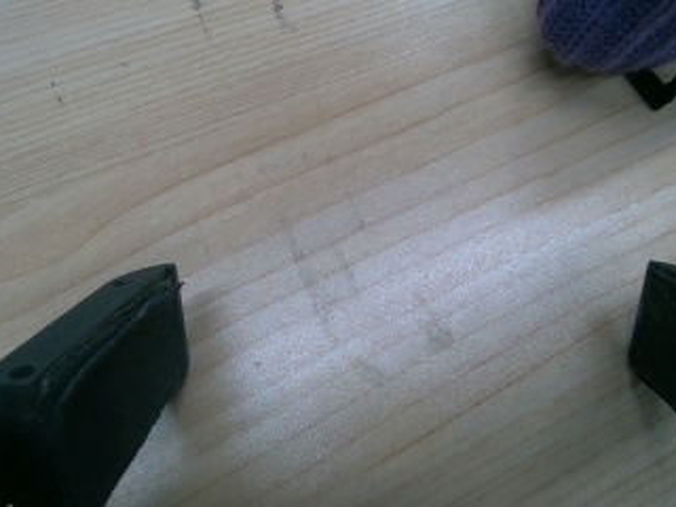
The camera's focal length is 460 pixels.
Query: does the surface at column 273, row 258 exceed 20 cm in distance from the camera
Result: No
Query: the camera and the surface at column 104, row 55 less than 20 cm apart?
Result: Yes
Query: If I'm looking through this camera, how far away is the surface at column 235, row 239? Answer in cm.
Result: About 10.9 cm
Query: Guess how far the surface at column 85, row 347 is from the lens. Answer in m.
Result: About 0.062 m
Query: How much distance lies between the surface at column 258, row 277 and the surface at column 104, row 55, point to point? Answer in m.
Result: About 0.079 m
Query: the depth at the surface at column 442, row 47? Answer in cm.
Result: About 12.4 cm
